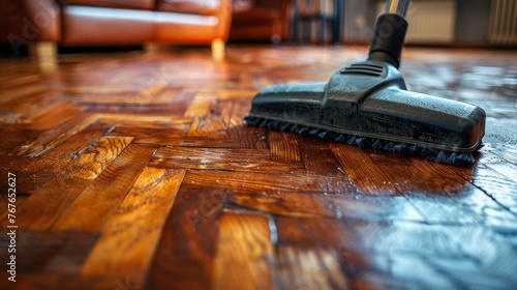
Query: The black brush bristles at (368, 143) — real length in mm?
Result: ~269 millimeters
Query: The length of the vacuum floor head at (372, 114) is what in mm?
Result: ~281 millimeters
Query: In this picture, how far from the camera is the vacuum floor head at (372, 114) in mm?
Result: ~760 millimeters
Query: At what distance from the camera does the black brush bristles at (368, 143) appear in mm?
Result: ~769 millimeters
